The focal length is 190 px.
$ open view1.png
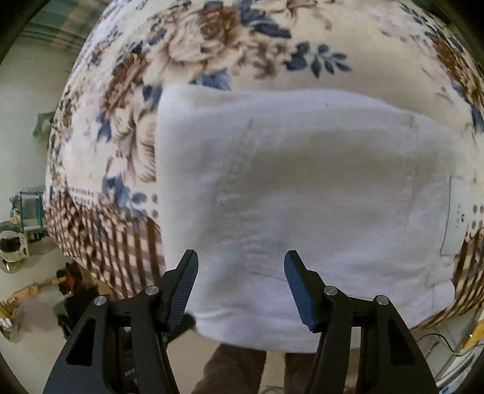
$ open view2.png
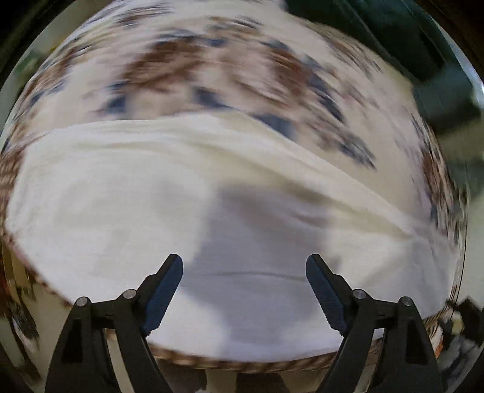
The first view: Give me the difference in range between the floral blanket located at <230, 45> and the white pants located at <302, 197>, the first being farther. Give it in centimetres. 3.5 centimeters
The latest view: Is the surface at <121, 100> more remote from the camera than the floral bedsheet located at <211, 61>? No
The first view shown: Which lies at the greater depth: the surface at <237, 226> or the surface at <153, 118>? The surface at <153, 118>
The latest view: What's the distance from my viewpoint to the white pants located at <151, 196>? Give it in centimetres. 17.3 centimeters
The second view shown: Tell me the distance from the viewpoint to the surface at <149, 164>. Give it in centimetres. 18.0 centimeters
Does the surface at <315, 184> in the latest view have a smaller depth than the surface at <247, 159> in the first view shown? No
